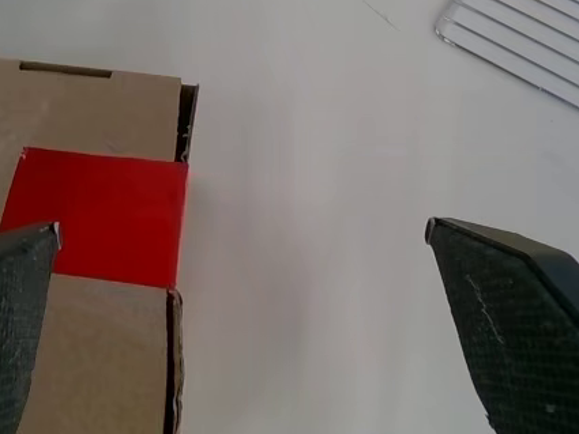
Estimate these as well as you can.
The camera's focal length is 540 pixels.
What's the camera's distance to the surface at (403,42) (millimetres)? Roughly 333 mm.
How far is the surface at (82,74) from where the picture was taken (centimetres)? 19.3 cm from the camera.
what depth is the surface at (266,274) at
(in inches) The depth is 8.7 in.
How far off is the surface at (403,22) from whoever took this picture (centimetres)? 34.4 cm from the camera.
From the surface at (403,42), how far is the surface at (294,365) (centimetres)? Around 21.8 cm.
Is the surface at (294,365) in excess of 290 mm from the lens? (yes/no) No
